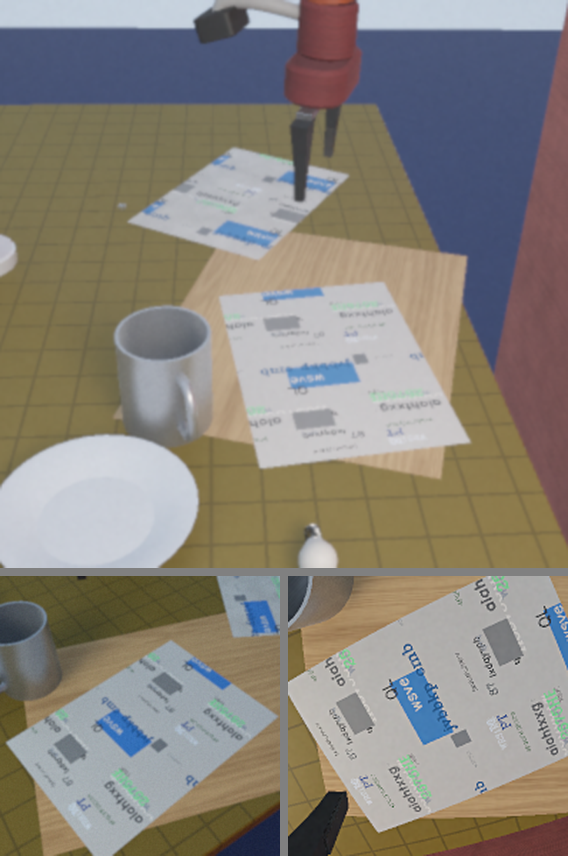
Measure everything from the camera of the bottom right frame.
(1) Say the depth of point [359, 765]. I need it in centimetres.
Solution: 39 centimetres.
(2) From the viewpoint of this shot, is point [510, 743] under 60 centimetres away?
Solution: Yep.
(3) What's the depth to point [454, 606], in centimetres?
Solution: 33 centimetres.
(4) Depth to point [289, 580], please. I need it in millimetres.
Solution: 327 millimetres.
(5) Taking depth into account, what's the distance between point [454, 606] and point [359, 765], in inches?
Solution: 8 inches.
